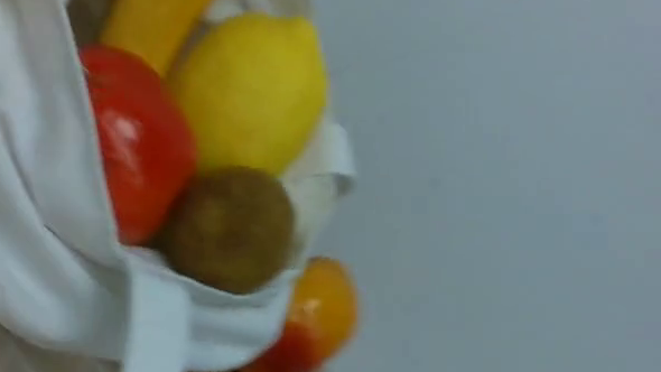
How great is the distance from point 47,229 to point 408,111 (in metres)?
0.365

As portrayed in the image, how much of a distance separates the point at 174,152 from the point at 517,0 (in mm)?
328

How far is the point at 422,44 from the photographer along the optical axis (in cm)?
64.4

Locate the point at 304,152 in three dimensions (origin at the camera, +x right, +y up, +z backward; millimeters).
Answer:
(-12, 15, -461)

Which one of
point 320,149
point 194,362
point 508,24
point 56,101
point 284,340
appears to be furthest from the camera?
point 508,24

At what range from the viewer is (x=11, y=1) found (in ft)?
1.122

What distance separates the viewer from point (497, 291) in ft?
2.363

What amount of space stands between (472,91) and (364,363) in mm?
237

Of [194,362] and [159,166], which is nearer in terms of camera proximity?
[159,166]

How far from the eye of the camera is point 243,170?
1.304ft

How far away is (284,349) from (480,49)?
0.228 metres

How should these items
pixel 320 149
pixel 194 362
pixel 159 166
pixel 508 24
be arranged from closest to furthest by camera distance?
1. pixel 159 166
2. pixel 194 362
3. pixel 320 149
4. pixel 508 24

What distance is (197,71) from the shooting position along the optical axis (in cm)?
42.7

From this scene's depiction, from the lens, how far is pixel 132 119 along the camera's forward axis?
1.175 ft

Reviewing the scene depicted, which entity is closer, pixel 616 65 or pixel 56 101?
pixel 56 101

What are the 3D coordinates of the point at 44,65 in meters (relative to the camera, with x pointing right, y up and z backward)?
(-0.094, 0.040, -0.335)

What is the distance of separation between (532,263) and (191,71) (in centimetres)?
35.9

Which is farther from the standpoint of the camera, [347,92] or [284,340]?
[347,92]

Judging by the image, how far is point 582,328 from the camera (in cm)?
73.2

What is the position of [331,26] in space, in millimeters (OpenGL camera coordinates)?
(0, 98, -633)

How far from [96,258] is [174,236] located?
5.3 cm

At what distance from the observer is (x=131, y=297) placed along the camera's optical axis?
322mm

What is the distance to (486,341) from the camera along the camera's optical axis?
745 mm
